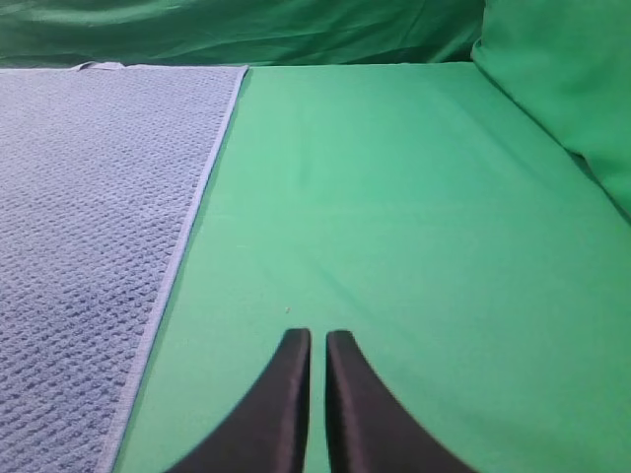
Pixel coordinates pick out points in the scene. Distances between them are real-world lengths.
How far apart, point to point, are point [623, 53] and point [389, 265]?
0.232 meters

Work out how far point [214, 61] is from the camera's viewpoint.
0.819 meters

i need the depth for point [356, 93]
0.586 meters

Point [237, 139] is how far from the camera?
0.510 meters

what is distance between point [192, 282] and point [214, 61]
0.532 meters

